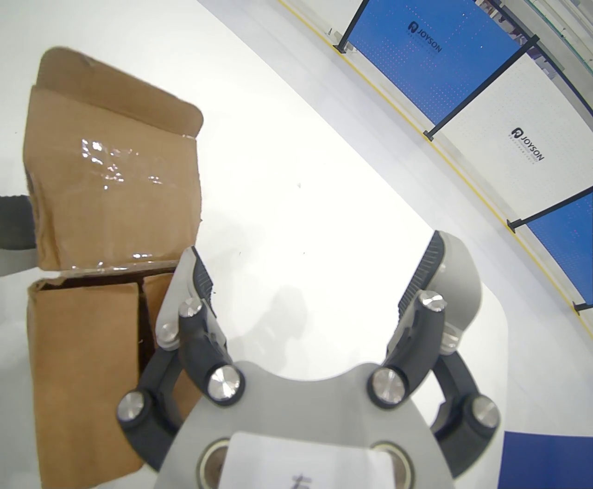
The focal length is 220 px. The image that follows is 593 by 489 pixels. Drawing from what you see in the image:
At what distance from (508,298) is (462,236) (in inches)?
26.98

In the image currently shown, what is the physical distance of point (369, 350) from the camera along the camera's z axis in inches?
10.23

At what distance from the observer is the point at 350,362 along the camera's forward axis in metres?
0.242

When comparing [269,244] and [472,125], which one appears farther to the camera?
[472,125]

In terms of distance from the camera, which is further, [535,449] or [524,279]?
[524,279]

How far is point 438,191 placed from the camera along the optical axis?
216.5cm

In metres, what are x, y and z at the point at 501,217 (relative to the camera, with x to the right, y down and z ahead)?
(2.369, -0.167, 2.698)

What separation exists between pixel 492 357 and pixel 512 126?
9.187 feet

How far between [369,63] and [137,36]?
9.785ft

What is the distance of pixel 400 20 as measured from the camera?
7.149 feet

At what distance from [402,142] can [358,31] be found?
142.0 centimetres

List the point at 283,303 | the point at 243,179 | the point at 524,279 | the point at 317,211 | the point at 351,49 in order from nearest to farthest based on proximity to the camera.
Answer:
the point at 283,303 → the point at 243,179 → the point at 317,211 → the point at 524,279 → the point at 351,49

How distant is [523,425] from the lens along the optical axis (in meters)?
1.356

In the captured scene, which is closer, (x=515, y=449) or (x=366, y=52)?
(x=515, y=449)

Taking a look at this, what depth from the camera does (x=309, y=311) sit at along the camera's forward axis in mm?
247

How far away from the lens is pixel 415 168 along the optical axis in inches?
84.05

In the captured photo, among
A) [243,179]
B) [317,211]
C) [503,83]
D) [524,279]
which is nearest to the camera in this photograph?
[243,179]

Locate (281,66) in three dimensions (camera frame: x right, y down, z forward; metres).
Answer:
(-0.219, -1.371, 1.801)

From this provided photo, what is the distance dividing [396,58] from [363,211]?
2.902m

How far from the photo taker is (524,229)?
2.596 meters

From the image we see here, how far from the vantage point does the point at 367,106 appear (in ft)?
7.385

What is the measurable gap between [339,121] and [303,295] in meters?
1.900

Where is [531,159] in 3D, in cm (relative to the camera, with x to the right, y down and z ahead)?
(229.3, -73.8, 221.0)
